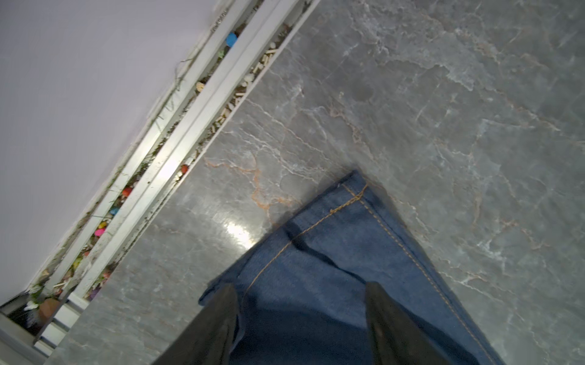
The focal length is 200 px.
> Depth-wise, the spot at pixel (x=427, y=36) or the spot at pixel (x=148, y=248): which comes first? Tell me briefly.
Looks like the spot at pixel (x=427, y=36).
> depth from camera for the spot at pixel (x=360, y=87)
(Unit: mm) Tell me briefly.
Roughly 141 millimeters.
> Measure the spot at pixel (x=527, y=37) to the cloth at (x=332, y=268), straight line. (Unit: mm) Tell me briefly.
Straight line: 196 millimeters.
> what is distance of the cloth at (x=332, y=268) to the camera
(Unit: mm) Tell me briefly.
160 millimeters from the camera.
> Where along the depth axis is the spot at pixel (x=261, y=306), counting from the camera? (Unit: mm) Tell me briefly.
Roughly 174 millimeters from the viewpoint.
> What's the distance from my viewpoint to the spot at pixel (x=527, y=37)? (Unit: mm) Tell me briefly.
Close to 132 millimeters.
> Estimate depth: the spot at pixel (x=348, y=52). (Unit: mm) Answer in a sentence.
The depth is 137 millimeters.
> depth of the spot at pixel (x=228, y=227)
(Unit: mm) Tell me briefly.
Maybe 166 millimeters.
